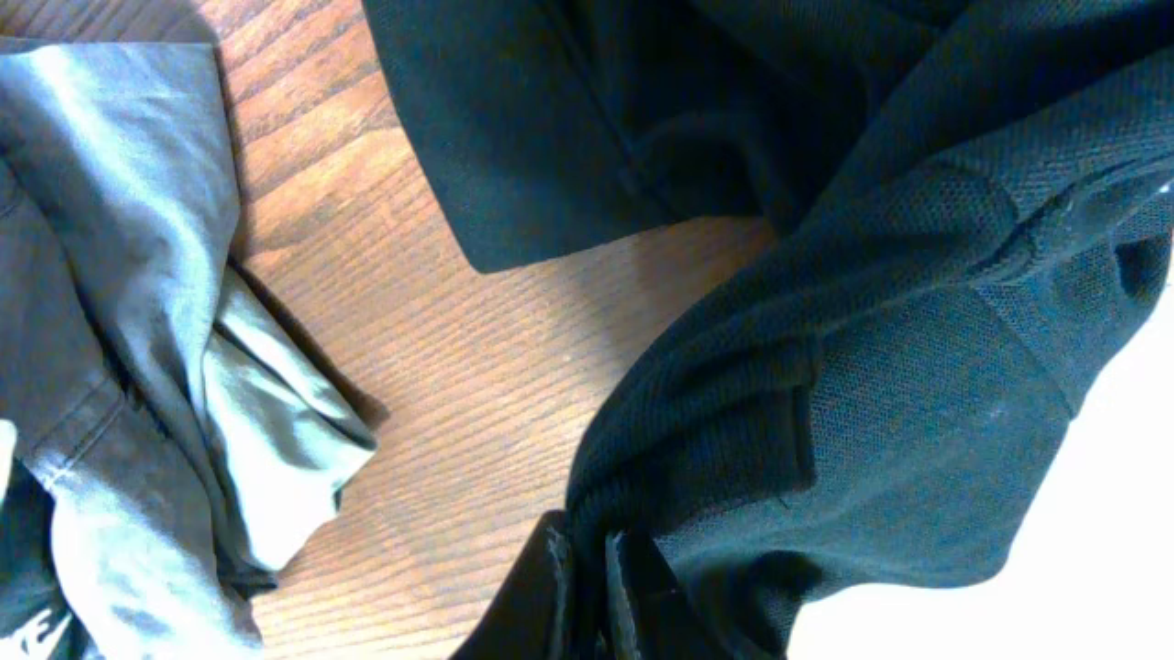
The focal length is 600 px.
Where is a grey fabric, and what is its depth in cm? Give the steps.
Position in the image: (197, 442)
Edge pixels: (49, 47), (247, 593)
Span in the image = √((247 - 49)² + (593 - 47)²) = 581 px
Physical span ≈ 20.3 cm
Depth = focal length × physical span / span in the image = 600 × 20.3 / 581 = 21.0 cm
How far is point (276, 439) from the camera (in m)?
0.210
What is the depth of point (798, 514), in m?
0.128
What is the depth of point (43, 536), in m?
0.178
